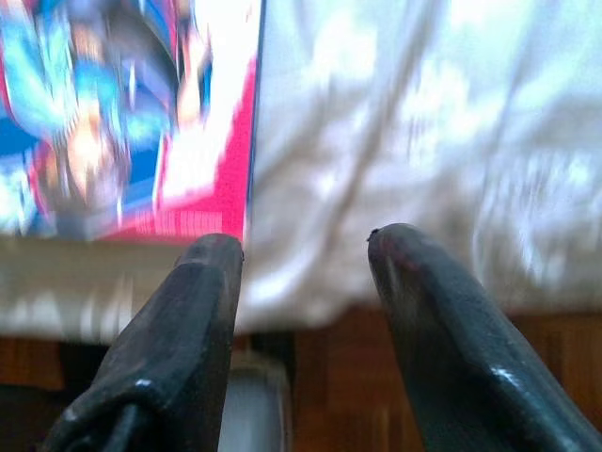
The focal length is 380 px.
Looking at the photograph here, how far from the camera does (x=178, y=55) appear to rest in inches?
9.56

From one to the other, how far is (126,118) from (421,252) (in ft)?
0.713

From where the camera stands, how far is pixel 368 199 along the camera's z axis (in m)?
0.271

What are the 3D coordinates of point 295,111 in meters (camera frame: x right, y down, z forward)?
(-0.001, -0.075, 0.253)

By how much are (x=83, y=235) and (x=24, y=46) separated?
0.373 feet

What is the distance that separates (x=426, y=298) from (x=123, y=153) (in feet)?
0.723

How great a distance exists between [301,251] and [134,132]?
13.7 cm

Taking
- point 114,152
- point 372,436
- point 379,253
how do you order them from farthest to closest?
point 372,436, point 114,152, point 379,253

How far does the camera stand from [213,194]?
0.245 metres

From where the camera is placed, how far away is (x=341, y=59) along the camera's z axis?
258mm

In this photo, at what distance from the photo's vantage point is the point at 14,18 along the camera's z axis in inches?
8.42

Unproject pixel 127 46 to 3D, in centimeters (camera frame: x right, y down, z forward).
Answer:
(-10.7, -11.2, 23.7)

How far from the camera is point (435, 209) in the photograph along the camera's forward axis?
0.278 metres

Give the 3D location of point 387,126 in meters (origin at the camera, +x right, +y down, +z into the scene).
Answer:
(0.063, -0.067, 0.262)

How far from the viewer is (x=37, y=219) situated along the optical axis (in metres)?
0.232

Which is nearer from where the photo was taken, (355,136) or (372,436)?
(355,136)

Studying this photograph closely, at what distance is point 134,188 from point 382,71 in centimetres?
18.4

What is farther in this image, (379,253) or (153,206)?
(153,206)

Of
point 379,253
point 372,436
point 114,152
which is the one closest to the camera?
point 379,253

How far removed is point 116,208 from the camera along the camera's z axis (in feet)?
0.785

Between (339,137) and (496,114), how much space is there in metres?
0.116

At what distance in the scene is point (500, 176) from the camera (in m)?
0.274
